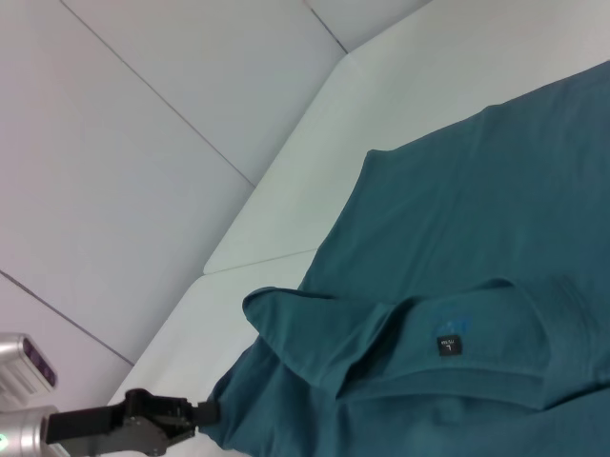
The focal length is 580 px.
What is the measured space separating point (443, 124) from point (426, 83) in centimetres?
15.3

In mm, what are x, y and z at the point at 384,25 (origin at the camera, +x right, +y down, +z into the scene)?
(145, -404, 1138)

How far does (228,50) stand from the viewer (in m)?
1.070

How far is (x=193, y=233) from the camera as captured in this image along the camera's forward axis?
0.994 meters

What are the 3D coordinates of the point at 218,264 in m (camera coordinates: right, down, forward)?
(-0.147, 0.053, 0.923)

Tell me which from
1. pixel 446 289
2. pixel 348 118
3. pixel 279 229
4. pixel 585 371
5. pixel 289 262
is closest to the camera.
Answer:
pixel 585 371

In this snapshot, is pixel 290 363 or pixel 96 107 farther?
pixel 96 107

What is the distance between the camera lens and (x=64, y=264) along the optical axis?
86.9cm

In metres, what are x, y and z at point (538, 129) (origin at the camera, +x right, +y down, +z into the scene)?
(0.207, -0.092, 0.529)

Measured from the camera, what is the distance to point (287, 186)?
3.099ft

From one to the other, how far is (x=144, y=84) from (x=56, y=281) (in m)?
0.353

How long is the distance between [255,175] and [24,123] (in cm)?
39.4

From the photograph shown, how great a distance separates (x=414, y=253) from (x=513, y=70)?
0.260 m

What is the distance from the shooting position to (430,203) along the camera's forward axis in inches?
22.77

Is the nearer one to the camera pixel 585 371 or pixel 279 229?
pixel 585 371

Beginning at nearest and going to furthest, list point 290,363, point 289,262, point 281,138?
point 290,363 → point 289,262 → point 281,138

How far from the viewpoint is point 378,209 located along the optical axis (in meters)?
0.647

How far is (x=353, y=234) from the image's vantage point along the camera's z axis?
2.135ft

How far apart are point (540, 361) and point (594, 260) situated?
0.258 feet

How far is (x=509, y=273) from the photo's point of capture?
0.430 meters

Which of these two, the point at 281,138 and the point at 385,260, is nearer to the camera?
the point at 385,260

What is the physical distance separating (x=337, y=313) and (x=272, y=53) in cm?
71.6

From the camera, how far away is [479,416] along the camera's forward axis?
36.0 cm
